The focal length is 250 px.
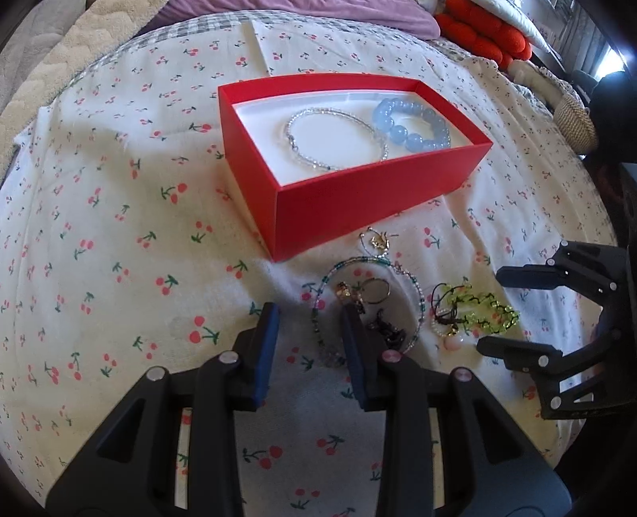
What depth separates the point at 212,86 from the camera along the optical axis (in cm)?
18.7

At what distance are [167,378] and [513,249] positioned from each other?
24.8 centimetres

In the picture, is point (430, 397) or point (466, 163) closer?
point (430, 397)

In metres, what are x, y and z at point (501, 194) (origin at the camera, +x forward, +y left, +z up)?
(0.193, -0.203, 0.060)

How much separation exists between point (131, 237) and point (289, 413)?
128mm

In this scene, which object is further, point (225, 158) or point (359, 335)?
point (225, 158)

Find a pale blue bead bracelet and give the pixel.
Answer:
(412, 125)

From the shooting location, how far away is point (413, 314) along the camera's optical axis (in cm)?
12.6

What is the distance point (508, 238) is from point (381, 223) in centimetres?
13.1

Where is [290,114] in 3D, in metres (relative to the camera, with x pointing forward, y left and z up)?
(0.133, 0.011, 0.083)

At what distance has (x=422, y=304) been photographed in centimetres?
12.9

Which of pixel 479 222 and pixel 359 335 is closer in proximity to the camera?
pixel 359 335

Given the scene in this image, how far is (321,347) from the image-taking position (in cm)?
11.3

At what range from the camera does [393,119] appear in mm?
148

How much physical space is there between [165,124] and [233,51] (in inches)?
5.48

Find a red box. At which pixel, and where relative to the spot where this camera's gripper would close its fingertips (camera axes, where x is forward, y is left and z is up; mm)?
[378, 207], offset (2, -40, 59)

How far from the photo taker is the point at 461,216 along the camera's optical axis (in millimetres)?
164

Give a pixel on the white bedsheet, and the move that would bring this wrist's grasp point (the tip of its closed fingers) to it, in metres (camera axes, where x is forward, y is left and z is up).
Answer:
(119, 238), offset (-0.015, 0.113, 0.042)

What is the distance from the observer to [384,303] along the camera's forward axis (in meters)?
0.13

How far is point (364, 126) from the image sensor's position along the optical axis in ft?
0.47
